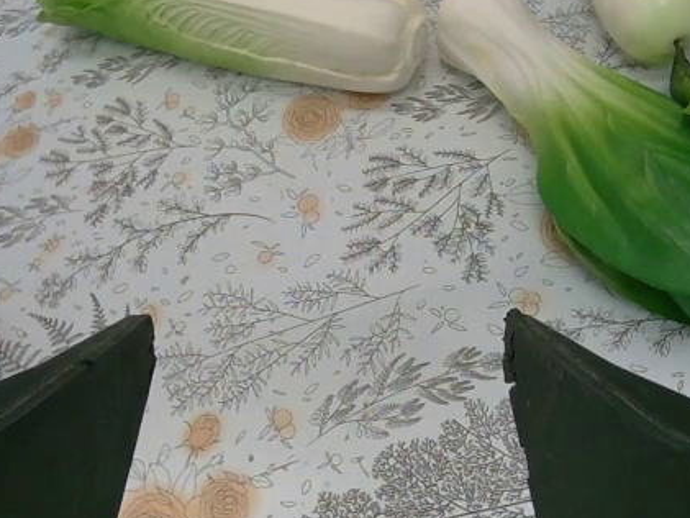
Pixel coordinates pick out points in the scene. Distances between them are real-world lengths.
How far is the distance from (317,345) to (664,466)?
286mm

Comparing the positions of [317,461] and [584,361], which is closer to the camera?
[584,361]

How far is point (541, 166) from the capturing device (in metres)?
0.344

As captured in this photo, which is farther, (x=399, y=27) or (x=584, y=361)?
(x=399, y=27)

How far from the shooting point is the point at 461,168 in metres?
0.386

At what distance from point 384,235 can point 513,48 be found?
0.126m

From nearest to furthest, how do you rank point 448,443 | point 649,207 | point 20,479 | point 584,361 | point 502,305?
point 20,479 → point 584,361 → point 649,207 → point 448,443 → point 502,305

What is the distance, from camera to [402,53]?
0.376m

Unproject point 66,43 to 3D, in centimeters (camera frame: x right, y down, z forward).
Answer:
(-22.2, -17.2, 50.3)

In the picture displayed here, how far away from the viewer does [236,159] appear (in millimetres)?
422

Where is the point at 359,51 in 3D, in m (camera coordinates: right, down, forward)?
(0.009, -0.122, 0.376)

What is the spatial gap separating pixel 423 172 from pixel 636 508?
0.316m

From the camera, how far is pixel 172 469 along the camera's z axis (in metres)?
0.345

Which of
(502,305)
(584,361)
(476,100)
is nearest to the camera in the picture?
(584,361)

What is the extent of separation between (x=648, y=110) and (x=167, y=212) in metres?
0.285

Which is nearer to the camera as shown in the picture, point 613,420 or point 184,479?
point 613,420

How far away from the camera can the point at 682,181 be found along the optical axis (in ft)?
0.963

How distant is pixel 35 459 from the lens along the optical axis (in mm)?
91

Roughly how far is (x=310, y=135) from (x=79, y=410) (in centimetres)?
33.0

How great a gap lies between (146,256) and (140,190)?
51 mm

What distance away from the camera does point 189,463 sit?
345 millimetres

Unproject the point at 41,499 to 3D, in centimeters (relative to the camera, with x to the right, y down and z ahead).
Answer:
(-4.4, 3.5, 9.3)

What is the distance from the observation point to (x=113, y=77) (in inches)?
18.76
